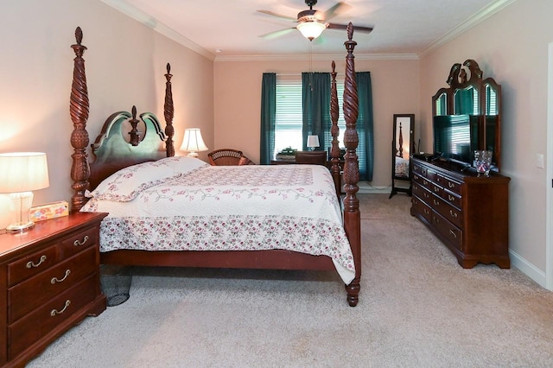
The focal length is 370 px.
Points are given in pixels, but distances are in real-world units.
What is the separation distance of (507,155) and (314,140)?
3.41 m

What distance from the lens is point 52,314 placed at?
7.30 ft

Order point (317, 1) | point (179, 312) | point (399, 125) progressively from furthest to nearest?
point (399, 125) → point (317, 1) → point (179, 312)

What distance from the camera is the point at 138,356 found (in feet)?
7.01

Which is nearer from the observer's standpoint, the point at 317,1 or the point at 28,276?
the point at 28,276

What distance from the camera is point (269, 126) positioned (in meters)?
6.98

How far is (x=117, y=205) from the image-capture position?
115 inches

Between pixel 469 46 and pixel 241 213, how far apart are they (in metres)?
3.76

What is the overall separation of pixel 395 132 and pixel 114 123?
196 inches

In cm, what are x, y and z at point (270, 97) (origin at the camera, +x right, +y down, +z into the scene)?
(-12, -164, 693)

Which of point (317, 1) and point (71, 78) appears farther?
point (317, 1)

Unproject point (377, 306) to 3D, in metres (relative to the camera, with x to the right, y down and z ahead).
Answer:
(0.75, 0.91, 2.72)

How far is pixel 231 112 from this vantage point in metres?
7.09

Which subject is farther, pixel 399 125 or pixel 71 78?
pixel 399 125

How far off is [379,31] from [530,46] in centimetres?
232

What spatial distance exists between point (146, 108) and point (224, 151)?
8.44ft

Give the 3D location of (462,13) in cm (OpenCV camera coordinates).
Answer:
(218, -199, 429)

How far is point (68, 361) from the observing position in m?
2.09

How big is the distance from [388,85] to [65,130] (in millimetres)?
5665

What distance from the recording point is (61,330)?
2283mm

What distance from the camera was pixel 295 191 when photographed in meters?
2.82

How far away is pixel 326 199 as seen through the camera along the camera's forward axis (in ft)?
8.96

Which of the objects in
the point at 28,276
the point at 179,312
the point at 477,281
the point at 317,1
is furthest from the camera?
the point at 317,1
